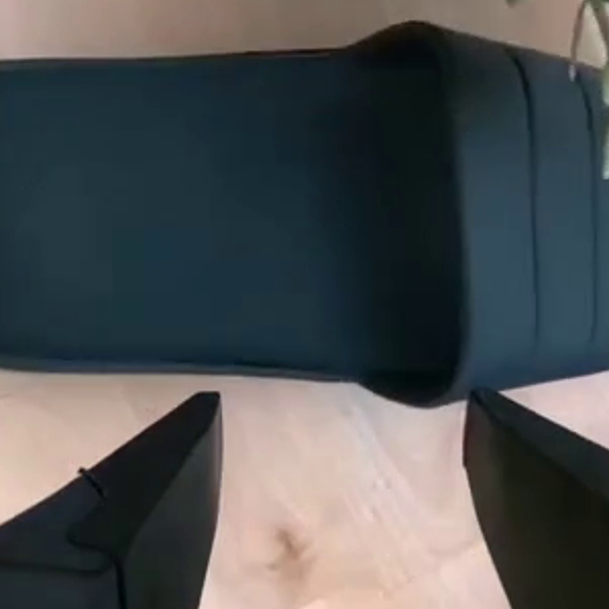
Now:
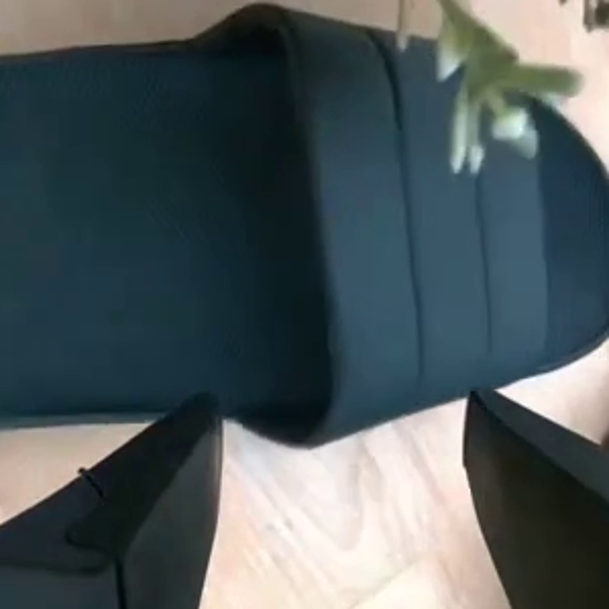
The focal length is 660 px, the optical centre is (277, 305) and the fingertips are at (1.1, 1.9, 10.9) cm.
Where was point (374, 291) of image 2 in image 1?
[495, 276]
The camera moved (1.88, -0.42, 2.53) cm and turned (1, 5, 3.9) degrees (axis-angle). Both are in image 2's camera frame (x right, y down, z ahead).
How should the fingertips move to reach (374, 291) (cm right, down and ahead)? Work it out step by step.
Same point in image 1: (495, 276)
Lens distortion: small
Without the rotation = (495, 276) rotated by (-1, -5, -3.9) degrees = (431, 276)
Parallax in x = 431 − 374 = 57 px
Pixels from centre = 431 − 277 = 154 px
Depth = (focal length × move right − pixels from centre × move ahead) / parallax = (660 × 1.88 − 154 × 2.53) / 57 = (1240.8 − 389.62) / 57 = 851.18 / 57 = 14.9 cm
Right of the camera = (x − centre x) × depth / focal length = (374 − 277) × 14.9 / 660 = 2.2 cm
Down from the camera = (y − centre y) × depth / focal length = (291 − 305) × 14.9 / 660 = -0.3 cm
Offset = (right, down, depth) − fingertips = (2.2, -0.3, 14.9) − (1.1, 1.9, 10.9) = (1.1, -2.2, 4.0) cm
Between the fingers? no
